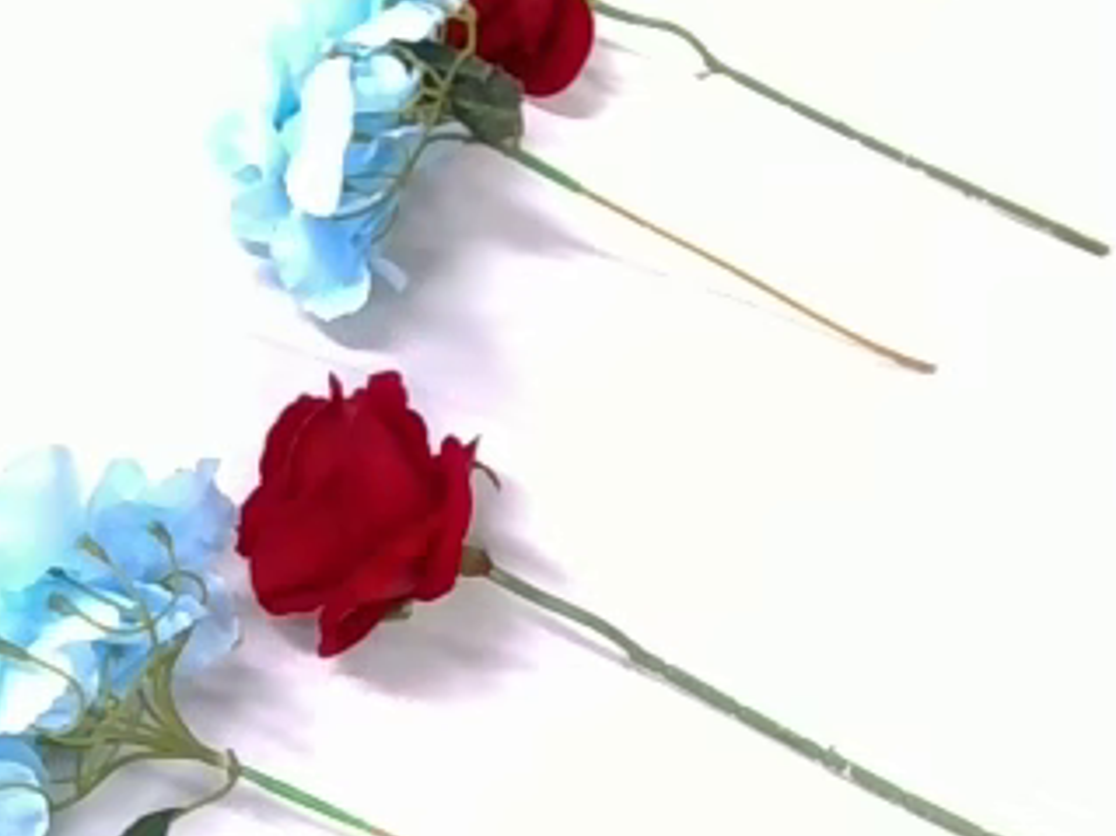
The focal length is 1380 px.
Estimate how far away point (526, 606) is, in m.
0.490
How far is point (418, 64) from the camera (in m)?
0.493
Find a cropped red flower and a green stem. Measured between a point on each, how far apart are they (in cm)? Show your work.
Cropped red flower: pixel (355, 512), depth ≈ 42.7 cm
Green stem: pixel (537, 596), depth ≈ 49.0 cm
Offset in the image plane ≈ 7.1 cm
Depth offset = 49.0 - 42.7 = 6.3 cm
Straight-line distance = √(offset in the image plane² + depth offset²) = √(7.1² + 6.3²) = 9.5 cm
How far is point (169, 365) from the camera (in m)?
0.503
